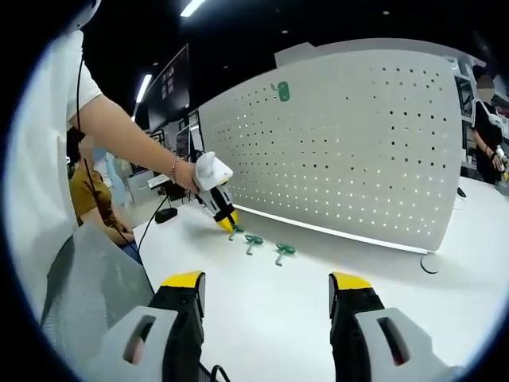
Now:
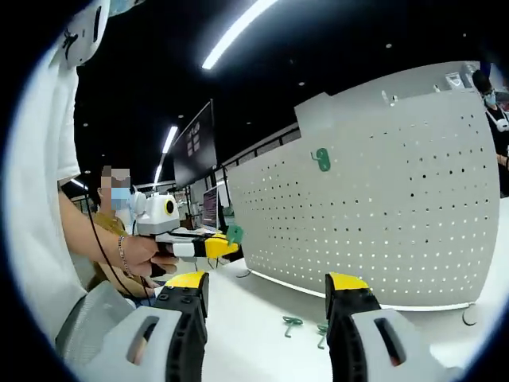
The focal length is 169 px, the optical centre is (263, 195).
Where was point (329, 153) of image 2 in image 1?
[289, 87]
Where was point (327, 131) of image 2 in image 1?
[288, 68]
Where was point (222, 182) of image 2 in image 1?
[195, 127]
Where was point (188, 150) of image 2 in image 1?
[162, 94]
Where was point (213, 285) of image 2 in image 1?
[185, 216]
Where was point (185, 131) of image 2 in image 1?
[160, 76]
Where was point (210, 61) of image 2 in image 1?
[189, 9]
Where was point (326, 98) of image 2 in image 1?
[310, 48]
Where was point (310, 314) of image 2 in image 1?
[270, 236]
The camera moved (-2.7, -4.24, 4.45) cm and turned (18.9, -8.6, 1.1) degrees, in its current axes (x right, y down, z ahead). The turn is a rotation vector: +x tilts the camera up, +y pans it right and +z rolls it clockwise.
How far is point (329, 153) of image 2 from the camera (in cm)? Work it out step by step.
Match in image 1: (289, 87)
Lens distortion: too large to triangulate
Estimated depth ≈ 29.0 cm
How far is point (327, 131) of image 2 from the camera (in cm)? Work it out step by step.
Match in image 1: (288, 68)
Lens distortion: too large to triangulate
Estimated depth ≈ 28.4 cm
